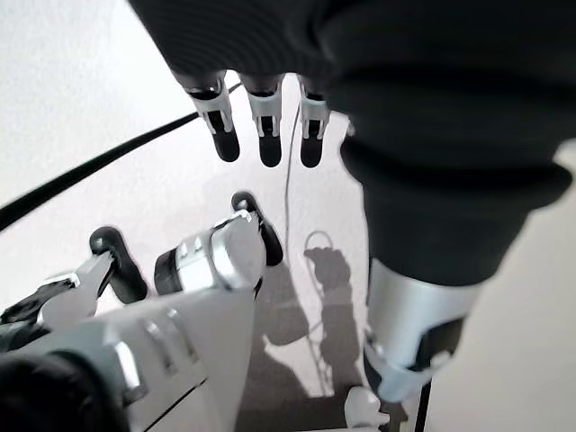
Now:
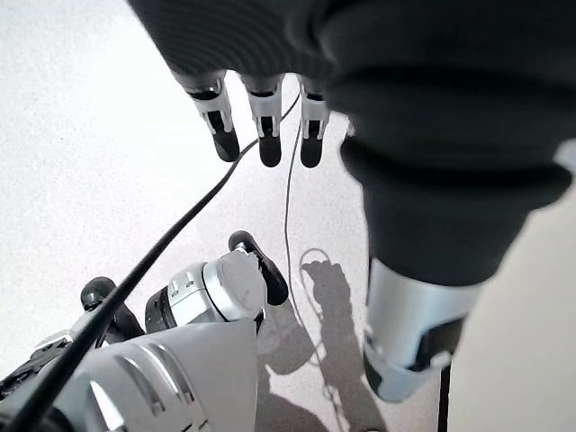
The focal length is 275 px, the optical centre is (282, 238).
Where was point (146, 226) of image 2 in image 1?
[151, 181]
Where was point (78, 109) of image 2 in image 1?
[85, 58]
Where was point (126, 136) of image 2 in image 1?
[132, 88]
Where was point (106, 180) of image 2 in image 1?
[112, 133]
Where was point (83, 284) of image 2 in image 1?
[90, 231]
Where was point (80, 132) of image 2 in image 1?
[87, 82]
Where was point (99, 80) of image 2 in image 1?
[106, 28]
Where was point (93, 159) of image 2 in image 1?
[99, 111]
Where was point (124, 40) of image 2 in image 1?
out of view
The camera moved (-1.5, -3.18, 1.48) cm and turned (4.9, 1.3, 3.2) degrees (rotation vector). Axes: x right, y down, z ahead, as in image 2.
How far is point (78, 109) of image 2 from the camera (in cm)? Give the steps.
In image 1: (85, 58)
Lens distortion: too large to triangulate
Estimated depth ≈ 62.6 cm
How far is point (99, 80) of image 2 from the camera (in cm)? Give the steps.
In image 1: (106, 28)
Lens distortion: small
Without the rotation = (106, 28) rotated by (-4.9, -1.3, -3.2) degrees = (97, 70)
Parallax in y = 70 − 80 = -10 px
Pixels from centre = 70 − 238 = -168 px
Depth = (focal length × move down − pixels from centre × move ahead) / parallax = (275 × (-3.18) − (-168) × 1.48) / (-10) = (-874.5 − (-248.64)) / (-10) = -625.86 / (-10) = 62.6 cm
